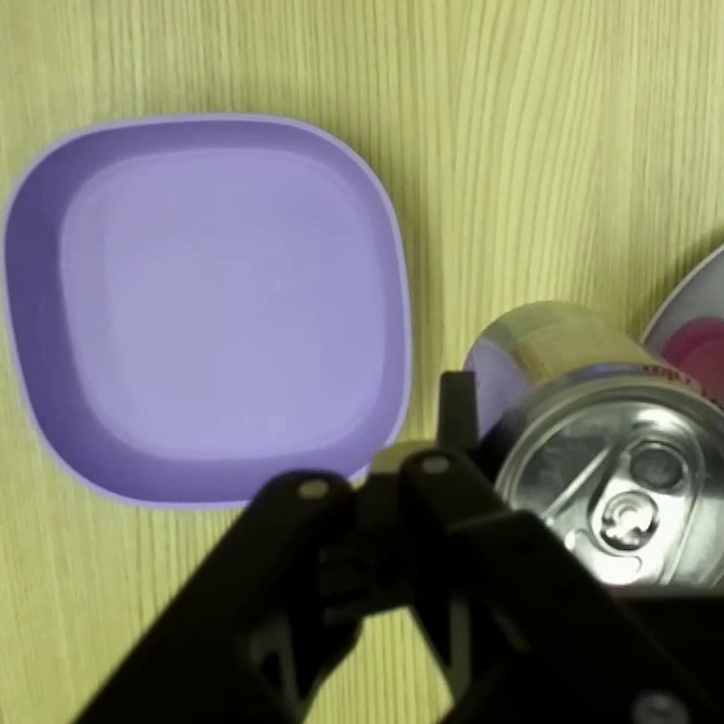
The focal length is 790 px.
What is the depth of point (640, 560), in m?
0.148
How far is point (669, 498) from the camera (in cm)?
14.7
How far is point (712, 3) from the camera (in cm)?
37.4
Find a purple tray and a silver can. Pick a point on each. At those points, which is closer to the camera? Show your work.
Purple tray: at (203, 259), depth ≈ 38.9 cm
Silver can: at (622, 454), depth ≈ 14.6 cm
Comparison: 14.6 < 38.9
Closer: silver can
